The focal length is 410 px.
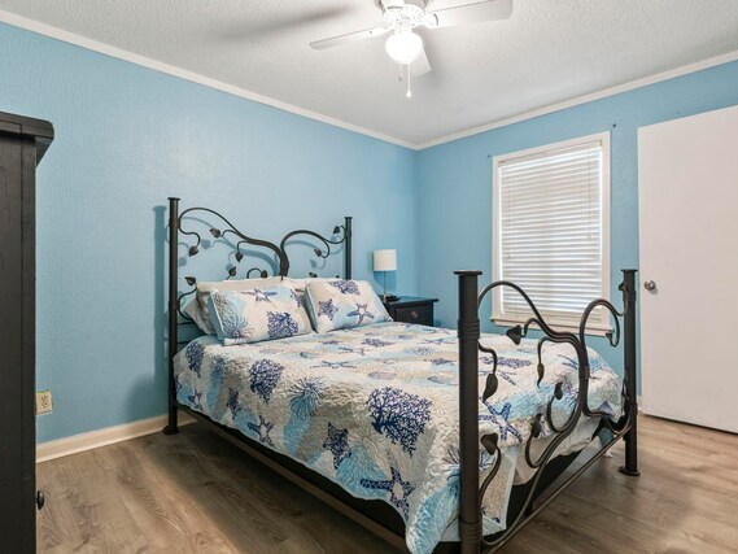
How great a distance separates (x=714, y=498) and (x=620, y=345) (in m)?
1.33

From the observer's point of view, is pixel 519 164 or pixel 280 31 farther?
pixel 519 164

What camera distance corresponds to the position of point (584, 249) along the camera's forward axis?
3.28m

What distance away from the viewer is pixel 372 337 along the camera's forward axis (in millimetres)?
2493

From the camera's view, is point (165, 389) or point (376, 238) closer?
point (165, 389)

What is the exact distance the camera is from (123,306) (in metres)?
2.52

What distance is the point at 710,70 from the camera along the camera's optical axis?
2.71 metres

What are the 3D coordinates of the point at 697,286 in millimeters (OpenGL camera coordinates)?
(2102, -58, -2670)

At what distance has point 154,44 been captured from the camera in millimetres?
2440

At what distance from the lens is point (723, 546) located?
152cm

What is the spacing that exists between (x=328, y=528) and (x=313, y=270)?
2.17m

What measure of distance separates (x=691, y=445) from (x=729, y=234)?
1.29m

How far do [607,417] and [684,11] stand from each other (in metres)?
2.12

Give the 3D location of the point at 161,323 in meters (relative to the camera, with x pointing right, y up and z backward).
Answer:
(-1.36, -0.31, -2.67)

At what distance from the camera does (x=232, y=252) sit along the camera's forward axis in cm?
301

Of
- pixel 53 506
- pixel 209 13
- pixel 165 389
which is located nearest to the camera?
pixel 53 506

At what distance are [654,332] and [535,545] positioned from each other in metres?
1.97

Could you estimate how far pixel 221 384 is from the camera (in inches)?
82.9

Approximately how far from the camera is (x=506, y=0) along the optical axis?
1688mm

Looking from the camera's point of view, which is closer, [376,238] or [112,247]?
[112,247]

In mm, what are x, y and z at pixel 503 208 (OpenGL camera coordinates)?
(1223, 624, -3759)

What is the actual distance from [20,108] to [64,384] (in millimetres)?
1517

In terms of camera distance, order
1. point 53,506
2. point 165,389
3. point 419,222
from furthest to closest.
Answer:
point 419,222, point 165,389, point 53,506
